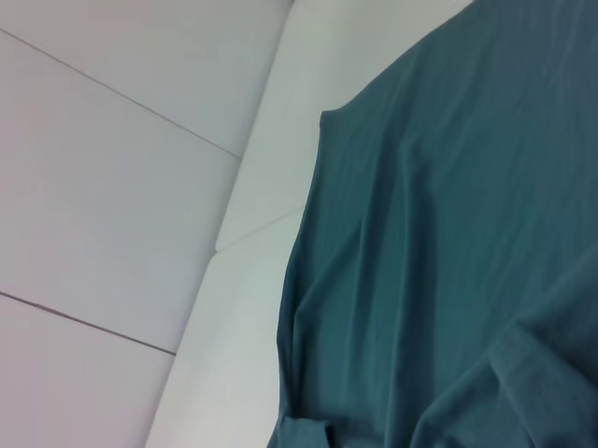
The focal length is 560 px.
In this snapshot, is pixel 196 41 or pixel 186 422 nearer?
pixel 186 422

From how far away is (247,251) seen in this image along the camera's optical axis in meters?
0.877

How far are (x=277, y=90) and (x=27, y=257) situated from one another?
1.753ft

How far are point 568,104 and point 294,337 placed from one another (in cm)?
33.5

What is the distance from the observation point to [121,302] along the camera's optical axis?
97.4 centimetres

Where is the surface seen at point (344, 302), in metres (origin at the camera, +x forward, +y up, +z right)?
(0.554, -0.074, 0.040)

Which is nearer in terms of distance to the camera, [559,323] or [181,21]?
[559,323]

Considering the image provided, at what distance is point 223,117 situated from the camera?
1135 mm

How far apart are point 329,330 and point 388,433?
175 millimetres

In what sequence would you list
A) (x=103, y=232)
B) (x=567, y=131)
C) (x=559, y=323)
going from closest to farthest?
1. (x=559, y=323)
2. (x=567, y=131)
3. (x=103, y=232)

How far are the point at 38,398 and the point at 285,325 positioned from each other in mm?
501

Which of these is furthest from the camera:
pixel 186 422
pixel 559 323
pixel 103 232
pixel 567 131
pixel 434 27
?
pixel 103 232

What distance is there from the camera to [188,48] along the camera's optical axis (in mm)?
1111

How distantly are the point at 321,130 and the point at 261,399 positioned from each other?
372mm

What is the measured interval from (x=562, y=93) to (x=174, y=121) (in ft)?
2.609

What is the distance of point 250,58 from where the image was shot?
3.897 ft

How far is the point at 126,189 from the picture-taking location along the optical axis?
3.316ft

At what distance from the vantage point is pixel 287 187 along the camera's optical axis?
2.739 ft

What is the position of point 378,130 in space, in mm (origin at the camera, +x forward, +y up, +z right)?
(640, 110, 85)

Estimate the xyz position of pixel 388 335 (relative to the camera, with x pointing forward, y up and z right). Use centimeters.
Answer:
(47.2, -9.0, 7.0)

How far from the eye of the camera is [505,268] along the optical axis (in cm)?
39.1

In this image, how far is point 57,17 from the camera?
98.4 centimetres
